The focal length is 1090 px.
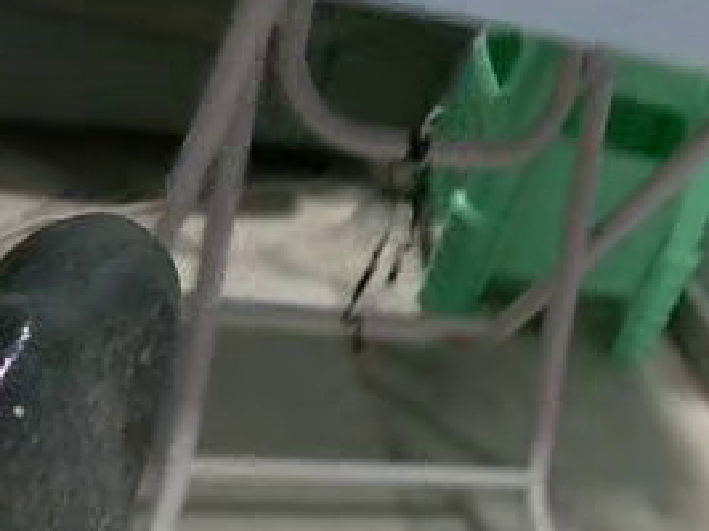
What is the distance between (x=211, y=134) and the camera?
812 mm

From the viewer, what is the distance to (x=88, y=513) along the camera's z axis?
83 millimetres

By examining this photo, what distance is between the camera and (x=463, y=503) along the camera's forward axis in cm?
113.6

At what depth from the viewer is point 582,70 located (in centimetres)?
91.6

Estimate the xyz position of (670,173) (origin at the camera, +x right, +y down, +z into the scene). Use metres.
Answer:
(0.265, -0.077, 0.882)

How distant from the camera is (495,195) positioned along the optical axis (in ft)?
4.138

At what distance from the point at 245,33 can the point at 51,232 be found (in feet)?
2.151

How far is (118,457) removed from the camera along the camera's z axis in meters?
0.090

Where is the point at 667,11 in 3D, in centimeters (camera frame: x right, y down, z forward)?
(11.8, -9.5, 39.2)

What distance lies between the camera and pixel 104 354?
8.3 cm

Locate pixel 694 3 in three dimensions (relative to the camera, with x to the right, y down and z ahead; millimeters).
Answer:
(129, -99, 393)

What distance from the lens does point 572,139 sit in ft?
3.866

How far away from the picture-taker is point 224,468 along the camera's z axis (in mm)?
942
